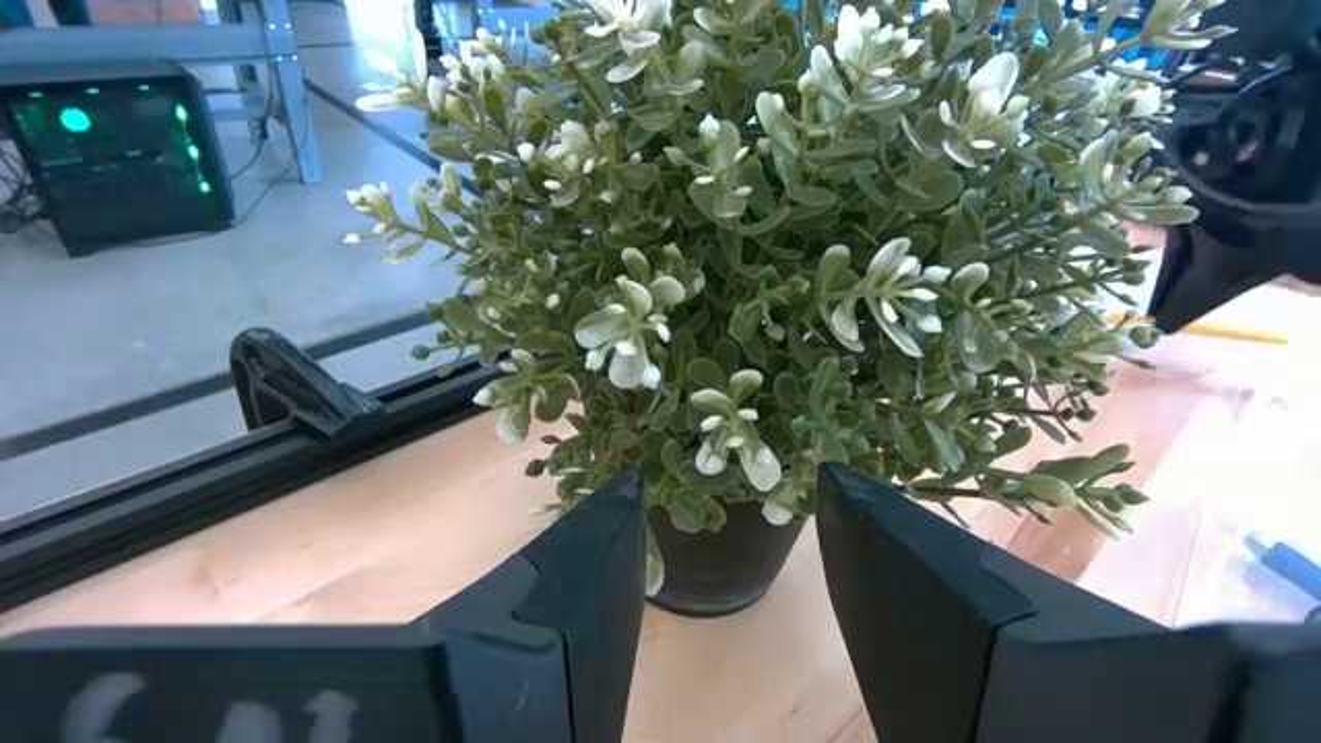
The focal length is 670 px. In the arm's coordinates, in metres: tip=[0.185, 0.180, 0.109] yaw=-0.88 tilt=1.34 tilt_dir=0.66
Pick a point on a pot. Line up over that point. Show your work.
Pot: pixel (721, 558)
Where the gripper would land: below the picture
Offset right in the picture ≈ 0.018 m
Offset up in the picture ≈ 0.070 m
Picture right, in the arm's axes = (cos(yaw), sin(yaw)) = (cos(-0.88), sin(-0.88)) = (0.637, -0.771)
Picture up, in the arm's axes = (-sin(yaw), cos(yaw)) = (0.771, 0.637)
Move = offset right × picture right + offset up × picture up = 0.018 × (0.637, -0.771) + 0.070 × (0.771, 0.637) = (0.065, 0.031) m
Goal = tip + move = (0.185, 0.180) + (0.065, 0.031) = (0.250, 0.211) m
Length of the move = √(0.065² + 0.031²) = 0.072 m
Lined up already (within 0.02 m)? 0.072 ≥ 0.02, so no
